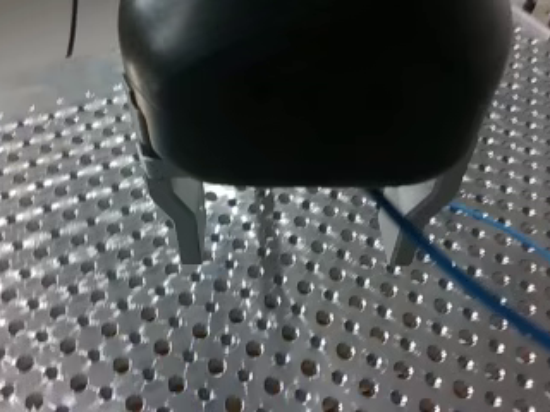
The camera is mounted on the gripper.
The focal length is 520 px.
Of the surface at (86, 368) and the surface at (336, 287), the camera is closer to the surface at (86, 368).
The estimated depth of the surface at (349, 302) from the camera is 278 millimeters.
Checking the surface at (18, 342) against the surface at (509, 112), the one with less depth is the surface at (18, 342).
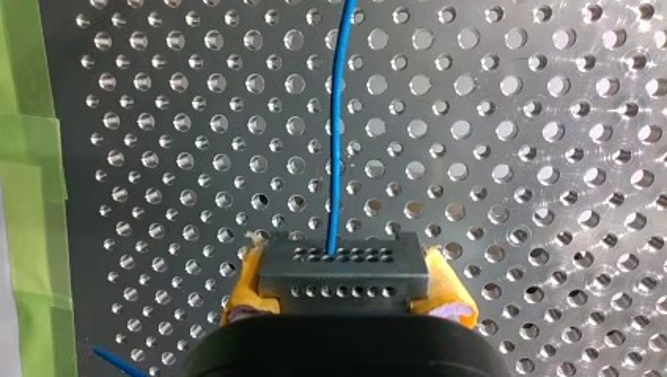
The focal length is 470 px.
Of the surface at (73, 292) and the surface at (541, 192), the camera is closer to the surface at (541, 192).
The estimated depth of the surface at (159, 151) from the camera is 251 millimeters.
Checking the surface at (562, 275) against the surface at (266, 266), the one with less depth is the surface at (266, 266).
